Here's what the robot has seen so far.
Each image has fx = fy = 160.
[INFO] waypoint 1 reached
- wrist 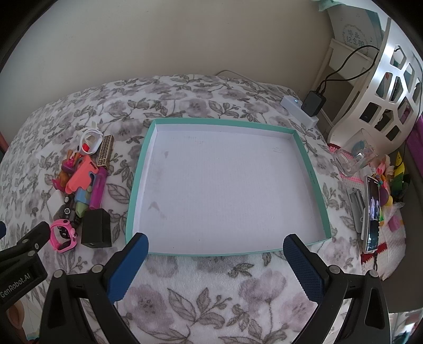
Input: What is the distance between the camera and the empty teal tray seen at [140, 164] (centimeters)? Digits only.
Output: 23.2
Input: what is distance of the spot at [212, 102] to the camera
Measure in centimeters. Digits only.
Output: 36.0
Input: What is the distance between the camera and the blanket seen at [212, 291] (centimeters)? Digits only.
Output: 18.1
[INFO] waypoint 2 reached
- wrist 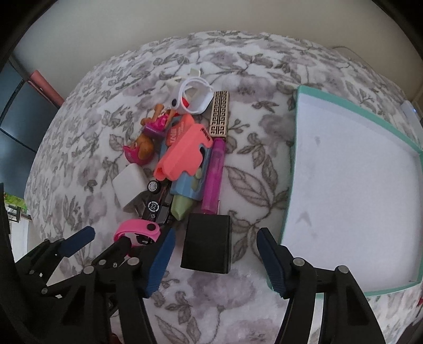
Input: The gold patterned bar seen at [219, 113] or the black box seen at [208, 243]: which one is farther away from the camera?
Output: gold patterned bar
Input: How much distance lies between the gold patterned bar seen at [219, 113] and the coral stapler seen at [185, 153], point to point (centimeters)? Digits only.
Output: 8.2
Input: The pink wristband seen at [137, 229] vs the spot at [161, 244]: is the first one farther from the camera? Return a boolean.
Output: True
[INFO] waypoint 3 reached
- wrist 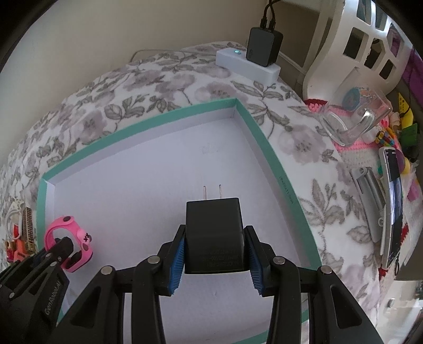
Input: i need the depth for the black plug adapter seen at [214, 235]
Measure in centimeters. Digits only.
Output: 10.1
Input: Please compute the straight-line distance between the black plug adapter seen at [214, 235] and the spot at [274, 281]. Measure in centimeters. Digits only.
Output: 4.9
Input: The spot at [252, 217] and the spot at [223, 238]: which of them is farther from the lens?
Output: spot at [252, 217]
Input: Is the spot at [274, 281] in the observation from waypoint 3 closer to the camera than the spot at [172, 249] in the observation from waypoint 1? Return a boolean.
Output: True
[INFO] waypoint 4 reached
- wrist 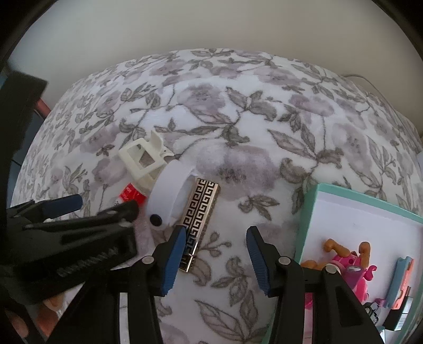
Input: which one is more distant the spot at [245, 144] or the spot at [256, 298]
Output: spot at [245, 144]
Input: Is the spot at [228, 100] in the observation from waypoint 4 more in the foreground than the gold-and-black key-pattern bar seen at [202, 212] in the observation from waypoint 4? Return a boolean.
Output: False
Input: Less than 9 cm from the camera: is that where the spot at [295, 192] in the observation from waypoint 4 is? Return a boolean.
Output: False
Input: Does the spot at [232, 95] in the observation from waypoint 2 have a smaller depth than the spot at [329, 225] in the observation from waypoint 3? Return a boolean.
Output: False
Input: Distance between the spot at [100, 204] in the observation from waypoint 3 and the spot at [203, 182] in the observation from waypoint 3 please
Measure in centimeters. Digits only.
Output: 12.0
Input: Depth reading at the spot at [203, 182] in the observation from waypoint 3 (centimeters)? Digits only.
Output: 16.0
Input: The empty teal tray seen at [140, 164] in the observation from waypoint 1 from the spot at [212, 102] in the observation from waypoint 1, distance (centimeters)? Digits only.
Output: 24.1
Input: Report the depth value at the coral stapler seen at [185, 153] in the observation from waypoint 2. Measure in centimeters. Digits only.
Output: 14.1
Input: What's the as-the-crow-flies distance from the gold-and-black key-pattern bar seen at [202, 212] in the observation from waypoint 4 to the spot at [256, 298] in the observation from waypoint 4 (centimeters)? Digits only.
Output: 9.3
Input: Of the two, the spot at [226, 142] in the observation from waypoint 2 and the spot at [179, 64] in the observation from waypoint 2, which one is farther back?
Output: spot at [179, 64] in the observation from waypoint 2
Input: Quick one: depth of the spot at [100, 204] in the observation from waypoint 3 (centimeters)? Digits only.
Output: 15.0
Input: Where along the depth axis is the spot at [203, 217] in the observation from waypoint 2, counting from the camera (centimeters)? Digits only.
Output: 14.1
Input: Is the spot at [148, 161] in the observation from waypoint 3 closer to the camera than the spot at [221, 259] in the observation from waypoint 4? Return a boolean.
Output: False
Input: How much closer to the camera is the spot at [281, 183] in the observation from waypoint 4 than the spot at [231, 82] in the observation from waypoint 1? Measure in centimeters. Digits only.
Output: 30.0
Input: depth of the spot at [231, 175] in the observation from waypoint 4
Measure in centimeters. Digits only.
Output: 15.4
